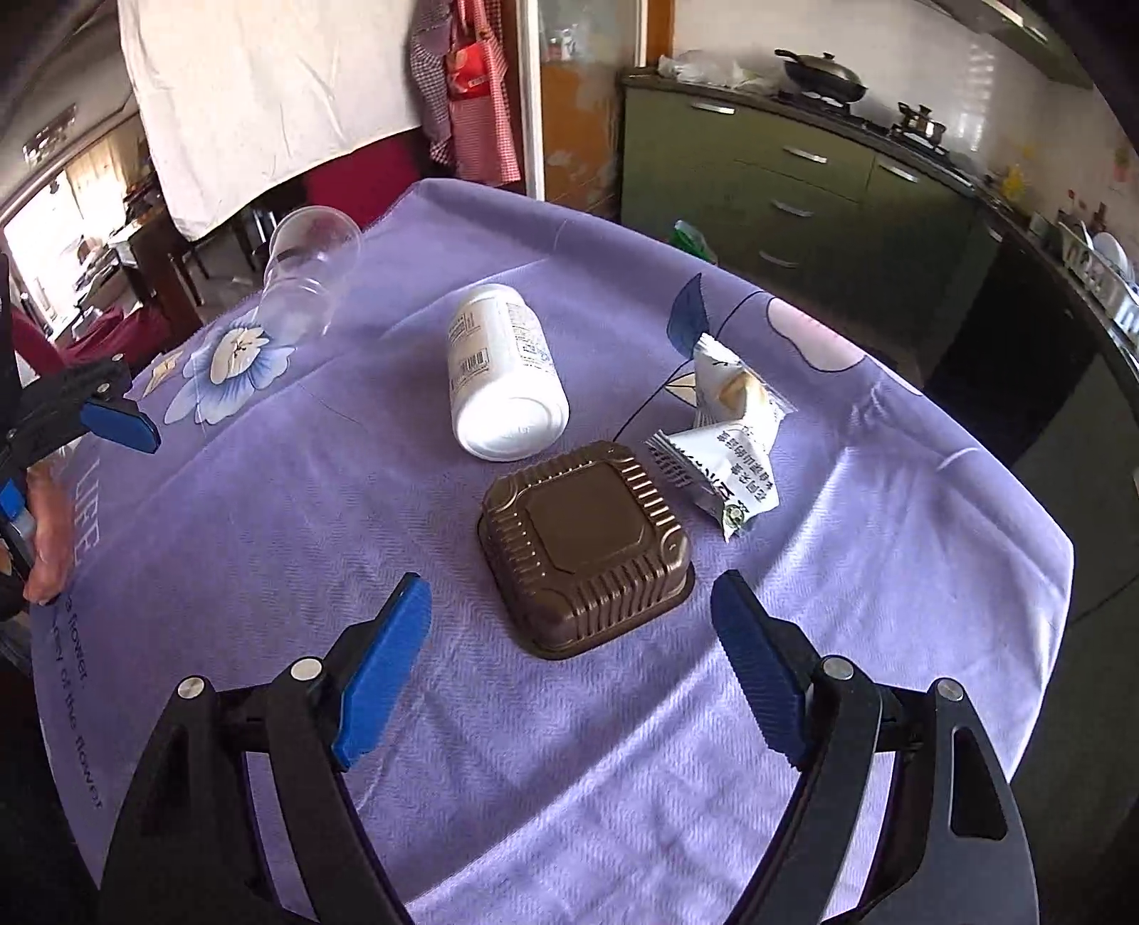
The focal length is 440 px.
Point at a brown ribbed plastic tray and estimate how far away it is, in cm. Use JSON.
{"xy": [586, 546], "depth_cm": 13.2}
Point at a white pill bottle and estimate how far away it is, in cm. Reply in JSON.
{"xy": [502, 371], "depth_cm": 15.9}
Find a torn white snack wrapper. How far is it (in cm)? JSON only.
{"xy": [727, 442], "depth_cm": 14.9}
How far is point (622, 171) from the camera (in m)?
1.39
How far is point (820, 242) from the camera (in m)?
1.19
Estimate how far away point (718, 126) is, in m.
1.06
